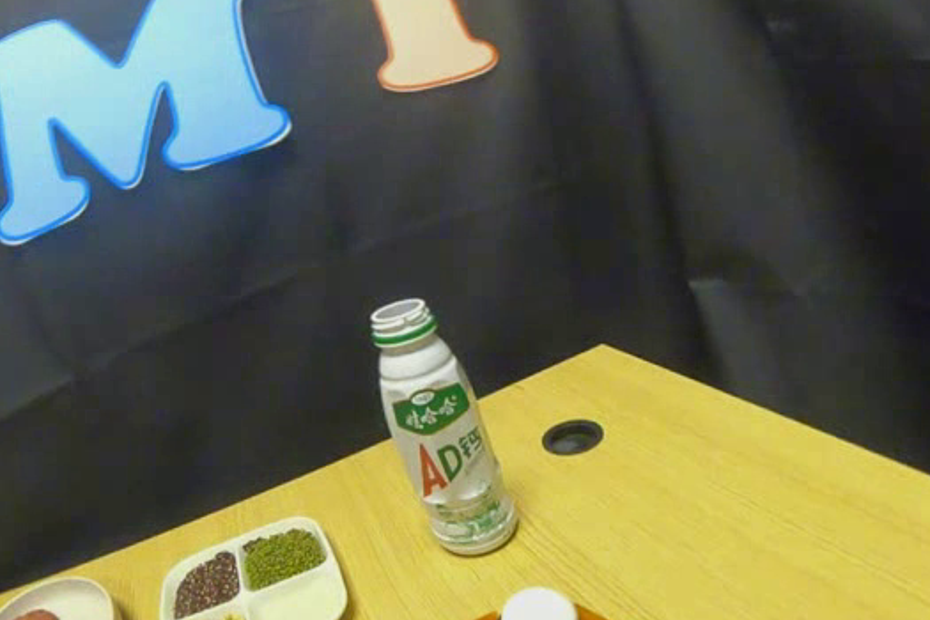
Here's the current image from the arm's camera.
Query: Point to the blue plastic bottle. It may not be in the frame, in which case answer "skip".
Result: skip
